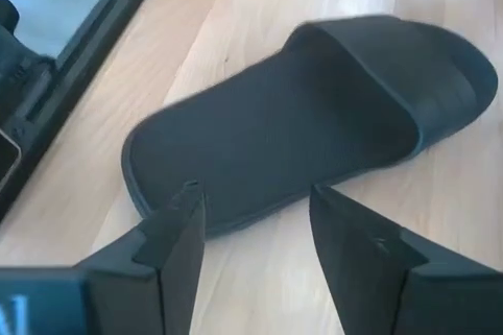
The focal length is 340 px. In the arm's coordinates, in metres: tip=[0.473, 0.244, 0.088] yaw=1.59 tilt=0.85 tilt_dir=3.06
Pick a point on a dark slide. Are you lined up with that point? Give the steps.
Dark slide: at (375, 84)
Where the gripper would land if lowered straight down: (229, 257)
Offset right in the image ~ 0.083 m
Offset up in the image ~ 0.095 m
Image right, in the arm's axes = (cos(yaw), sin(yaw)) = (cos(1.59), sin(1.59)) = (-0.019, 1.000)
Image up, in the arm's axes = (-sin(yaw), cos(yaw)) = (-1.000, -0.019)
Move = offset right * image right + offset up * image up = 0.083 * (-0.019, 1.000) + 0.095 * (-1.000, -0.019) = (-0.097, 0.081) m
Goal = tip + move = (0.473, 0.244) + (-0.097, 0.081) = (0.376, 0.325) m
Length of the move = sqrt((-0.097)**2 + 0.081**2) = 0.126 m
Lined up (within 0.02 m)? 0.126 >= 0.02, so no
